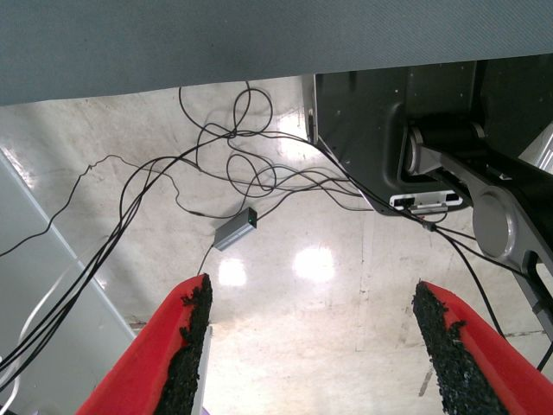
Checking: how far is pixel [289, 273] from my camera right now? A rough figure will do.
6 ft
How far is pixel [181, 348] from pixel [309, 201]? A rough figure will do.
4 ft
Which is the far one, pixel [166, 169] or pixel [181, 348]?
Pixel [166, 169]
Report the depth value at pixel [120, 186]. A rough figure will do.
4 ft
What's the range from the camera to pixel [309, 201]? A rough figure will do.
5 ft
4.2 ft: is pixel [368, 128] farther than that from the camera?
No
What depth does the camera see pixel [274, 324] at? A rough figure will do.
7 ft
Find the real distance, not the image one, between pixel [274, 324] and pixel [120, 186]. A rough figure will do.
4 ft
